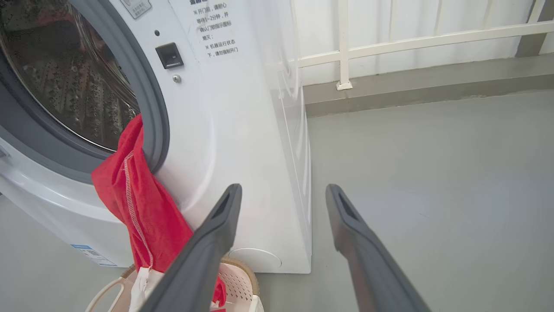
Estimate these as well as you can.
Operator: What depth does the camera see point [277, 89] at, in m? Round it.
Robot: 0.23 m
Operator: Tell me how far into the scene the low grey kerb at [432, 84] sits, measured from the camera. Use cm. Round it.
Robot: 88 cm
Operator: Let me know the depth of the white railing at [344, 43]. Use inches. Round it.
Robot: 33 in
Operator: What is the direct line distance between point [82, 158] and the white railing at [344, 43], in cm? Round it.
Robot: 90 cm
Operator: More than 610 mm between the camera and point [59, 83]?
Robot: nope
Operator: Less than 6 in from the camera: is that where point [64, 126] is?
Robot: nope
